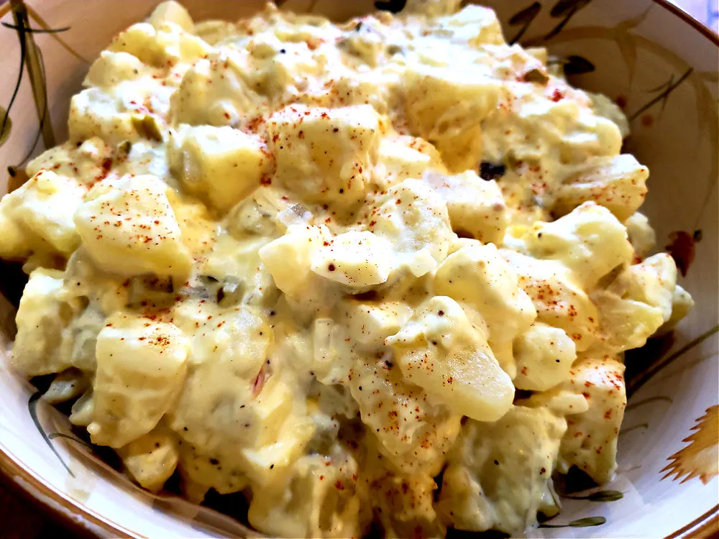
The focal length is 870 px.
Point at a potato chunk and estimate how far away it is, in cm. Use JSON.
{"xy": [135, 377], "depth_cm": 19.2}
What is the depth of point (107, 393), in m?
0.193
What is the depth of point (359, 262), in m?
0.199
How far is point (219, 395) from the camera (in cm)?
19.5
